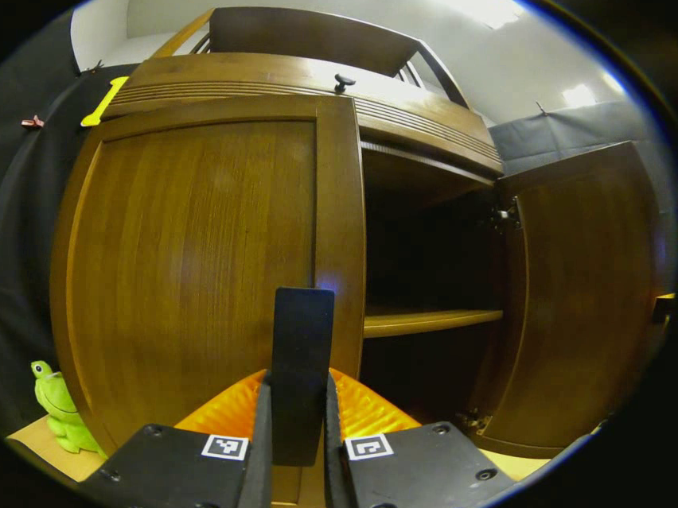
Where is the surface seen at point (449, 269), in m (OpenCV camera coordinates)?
(0.211, 0.032, 0.453)

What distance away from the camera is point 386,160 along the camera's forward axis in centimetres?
29.5

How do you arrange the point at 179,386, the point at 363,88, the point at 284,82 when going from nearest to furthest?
the point at 179,386 < the point at 284,82 < the point at 363,88

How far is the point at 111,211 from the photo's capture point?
0.146 metres

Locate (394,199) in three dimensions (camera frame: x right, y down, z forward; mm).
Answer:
(105, -114, 457)

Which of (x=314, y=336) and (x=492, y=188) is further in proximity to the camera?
(x=492, y=188)

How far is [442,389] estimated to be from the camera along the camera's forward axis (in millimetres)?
412

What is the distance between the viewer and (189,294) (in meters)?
0.154

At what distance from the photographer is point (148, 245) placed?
0.151 meters

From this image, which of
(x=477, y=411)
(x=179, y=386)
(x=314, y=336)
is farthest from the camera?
(x=477, y=411)

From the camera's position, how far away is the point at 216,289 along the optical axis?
6.24 inches

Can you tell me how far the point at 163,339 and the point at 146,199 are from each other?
0.126 meters

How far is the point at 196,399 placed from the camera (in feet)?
0.465

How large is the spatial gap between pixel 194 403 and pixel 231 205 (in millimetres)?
178

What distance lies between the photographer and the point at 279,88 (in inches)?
8.96

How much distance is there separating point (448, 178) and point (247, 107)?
28.5cm

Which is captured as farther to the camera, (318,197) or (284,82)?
(284,82)

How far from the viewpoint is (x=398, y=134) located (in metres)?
0.267

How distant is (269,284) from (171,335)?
8.7 cm

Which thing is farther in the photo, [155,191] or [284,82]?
[284,82]

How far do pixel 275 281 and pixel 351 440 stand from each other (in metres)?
0.126

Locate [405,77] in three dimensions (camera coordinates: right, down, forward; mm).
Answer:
(251, -639, 620)

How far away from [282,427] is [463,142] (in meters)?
0.415
